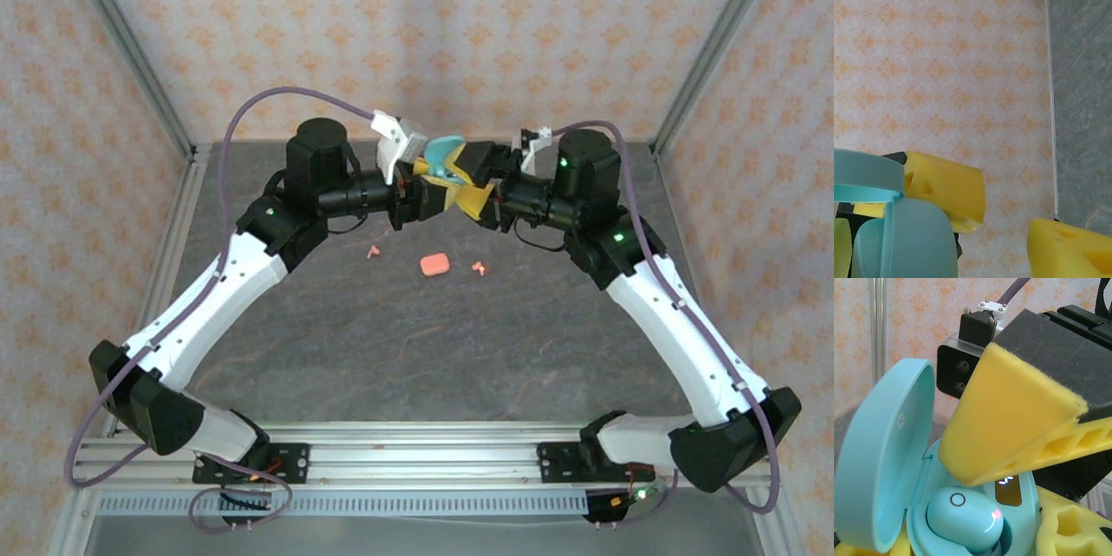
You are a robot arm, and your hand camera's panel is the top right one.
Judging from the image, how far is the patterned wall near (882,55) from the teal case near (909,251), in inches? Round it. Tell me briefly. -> Approximately 29 in.
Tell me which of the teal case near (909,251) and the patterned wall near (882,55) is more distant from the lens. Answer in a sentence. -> The patterned wall, it's more distant.
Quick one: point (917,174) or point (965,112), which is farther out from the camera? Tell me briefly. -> Farther: point (965,112)
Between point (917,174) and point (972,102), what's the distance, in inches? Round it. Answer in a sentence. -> It comes to 27 in.
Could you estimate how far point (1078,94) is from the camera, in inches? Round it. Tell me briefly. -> Estimated at 26 in.
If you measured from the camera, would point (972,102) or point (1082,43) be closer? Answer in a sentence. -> Point (1082,43) is closer to the camera.
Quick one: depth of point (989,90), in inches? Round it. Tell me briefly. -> Around 32 in.
